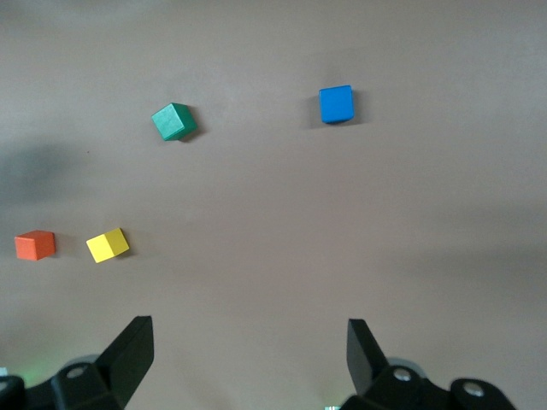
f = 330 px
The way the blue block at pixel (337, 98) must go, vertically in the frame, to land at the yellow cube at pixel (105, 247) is down.
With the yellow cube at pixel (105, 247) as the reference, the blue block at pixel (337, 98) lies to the right in the picture.
